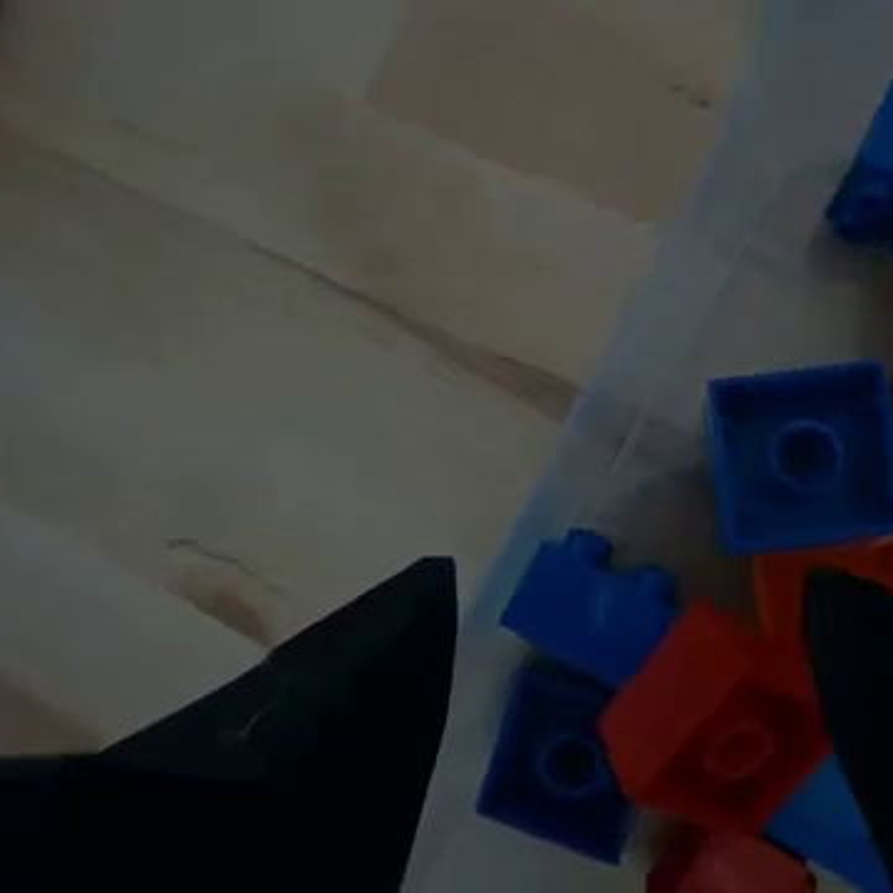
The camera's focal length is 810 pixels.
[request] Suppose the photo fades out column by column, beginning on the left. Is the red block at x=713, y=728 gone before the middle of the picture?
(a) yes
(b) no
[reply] b
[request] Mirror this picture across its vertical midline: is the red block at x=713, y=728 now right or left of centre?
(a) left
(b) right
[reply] a
